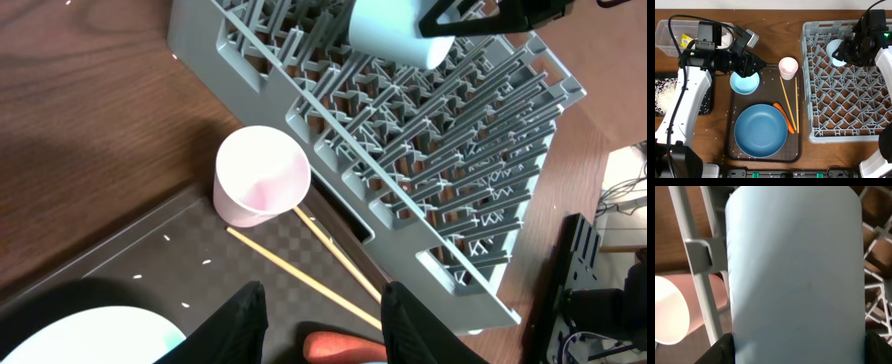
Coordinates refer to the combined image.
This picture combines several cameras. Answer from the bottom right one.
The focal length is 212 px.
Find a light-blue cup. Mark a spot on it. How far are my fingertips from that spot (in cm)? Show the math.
Where the fingertips would meet: pixel (803, 350), depth ≈ 9.5 cm
Light-blue cup: pixel (796, 280), depth ≈ 7.5 cm
Forward = object depth - fingertip depth = 7.5 - 9.5 = -2.0 cm
Right of the fingertips ≈ -0.2 cm
Down from the fingertips ≈ -3.2 cm
Distance = √(forward² + right² + down²) = √((-2.0)² + (-0.2)² + (-3.2)²) = 3.8 cm
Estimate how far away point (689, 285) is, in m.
0.230
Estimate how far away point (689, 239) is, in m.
0.182
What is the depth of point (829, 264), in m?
0.078
